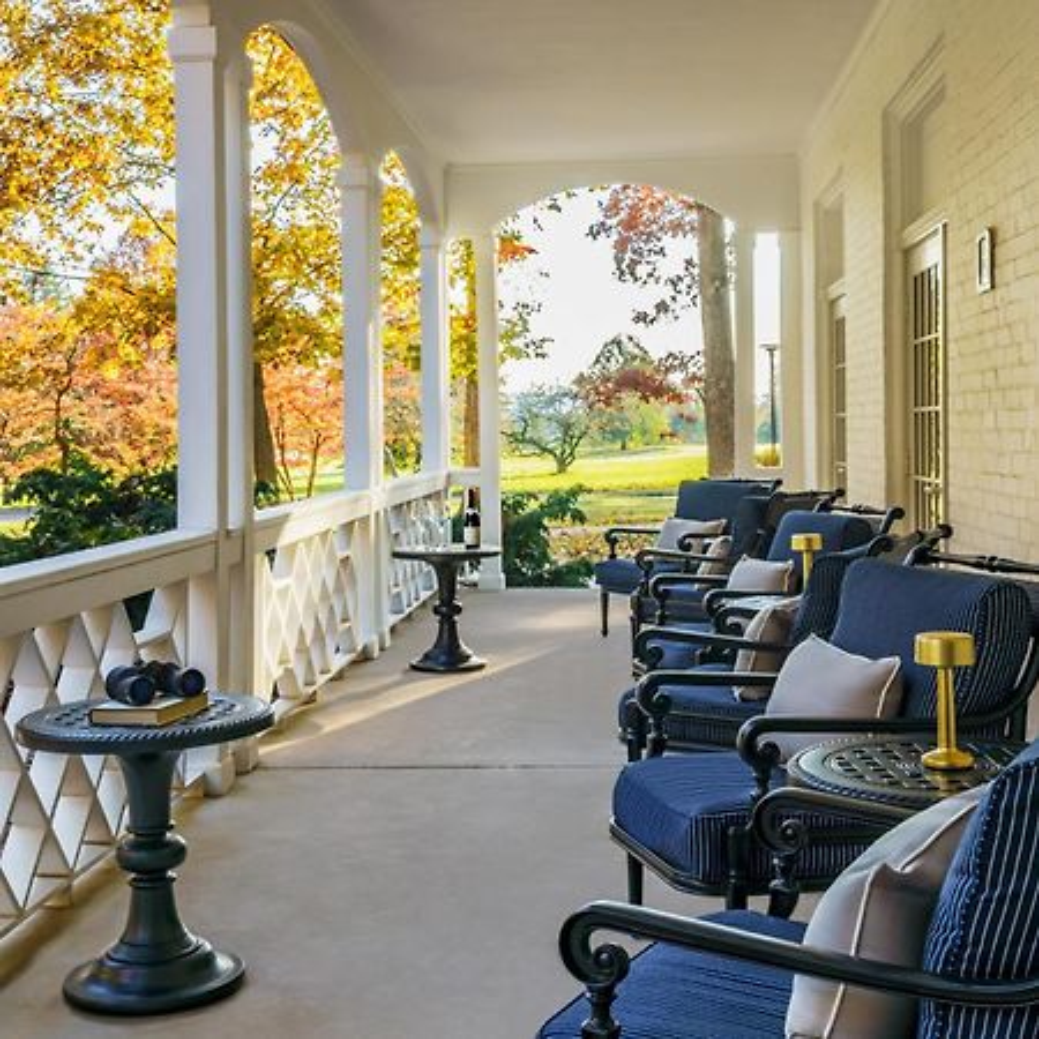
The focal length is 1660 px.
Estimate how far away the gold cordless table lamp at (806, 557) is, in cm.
520.1
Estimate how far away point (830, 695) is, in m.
3.607
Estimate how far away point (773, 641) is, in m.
4.582
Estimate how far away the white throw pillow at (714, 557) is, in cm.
773.8
